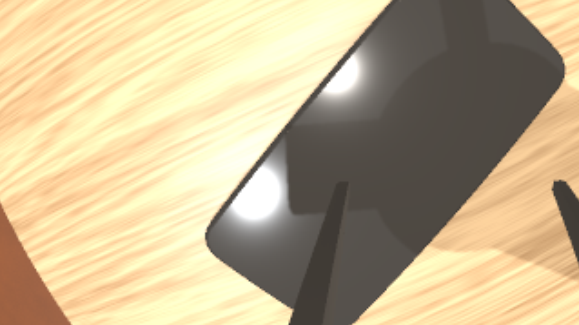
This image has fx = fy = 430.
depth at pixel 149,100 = 0.17 metres
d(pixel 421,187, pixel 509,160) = 0.04 metres
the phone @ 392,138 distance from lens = 0.15 metres
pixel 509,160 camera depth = 0.16 metres
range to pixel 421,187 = 0.16 metres
